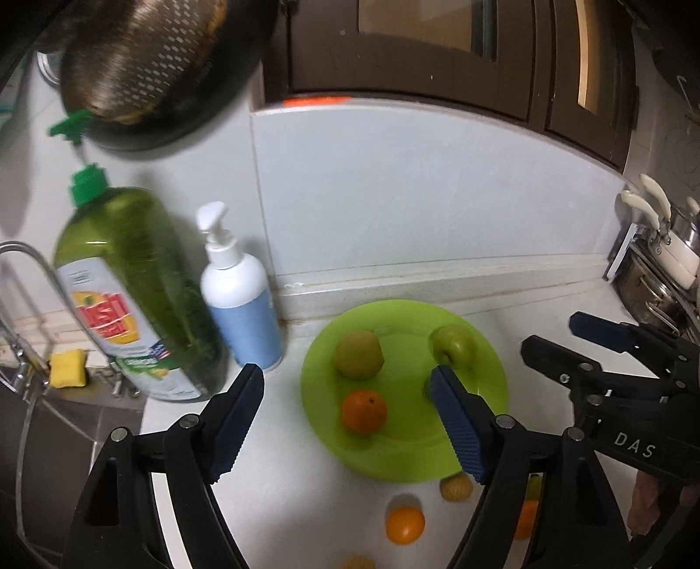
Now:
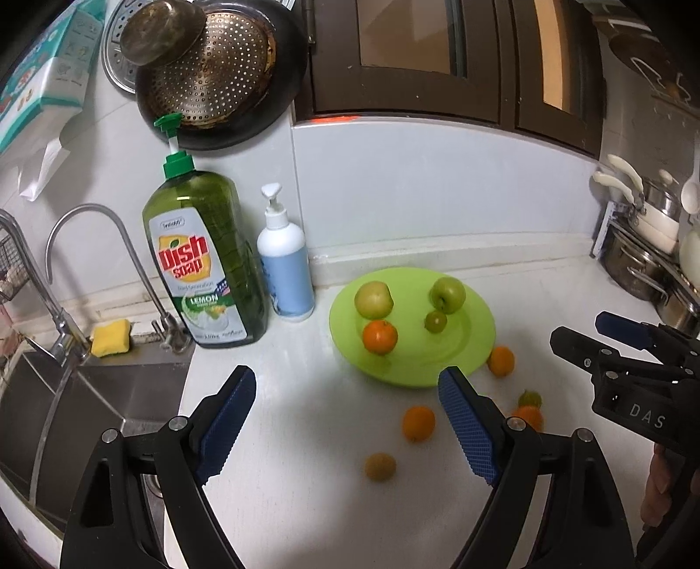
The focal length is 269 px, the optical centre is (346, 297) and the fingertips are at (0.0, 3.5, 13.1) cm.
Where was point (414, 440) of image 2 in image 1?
[399, 543]
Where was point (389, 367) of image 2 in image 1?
[375, 451]
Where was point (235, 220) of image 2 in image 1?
[164, 260]
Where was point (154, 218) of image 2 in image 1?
[61, 269]
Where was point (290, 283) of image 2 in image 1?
[249, 335]
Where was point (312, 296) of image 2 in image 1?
[280, 341]
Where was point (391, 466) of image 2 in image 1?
out of view
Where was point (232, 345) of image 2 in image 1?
[186, 401]
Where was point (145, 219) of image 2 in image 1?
[55, 267]
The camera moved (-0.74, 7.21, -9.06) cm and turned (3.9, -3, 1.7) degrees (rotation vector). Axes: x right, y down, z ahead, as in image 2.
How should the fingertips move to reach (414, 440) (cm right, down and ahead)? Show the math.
Match in image 1: (399, 543)
Lens distortion: too large to triangulate
Estimated depth ≈ 22.4 cm
Right of the camera ≈ 6.5 cm
Down from the camera ≈ 13.6 cm
Offset = (right, down, depth) - fingertips = (6.5, 13.6, 22.4) - (0.0, 3.5, 13.1) = (6.5, 10.1, 9.3) cm
Between the fingers? no
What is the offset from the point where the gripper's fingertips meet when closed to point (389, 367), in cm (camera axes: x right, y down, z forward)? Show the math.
Match in image 1: (375, 451)
Lens distortion: too large to triangulate
Estimated depth ≈ 29.0 cm
Right of the camera ≈ 4.8 cm
Down from the camera ≈ 7.7 cm
Offset = (right, down, depth) - fingertips = (4.8, 7.7, 29.0) - (0.0, 3.5, 13.1) = (4.8, 4.2, 15.9) cm
Between the fingers? no
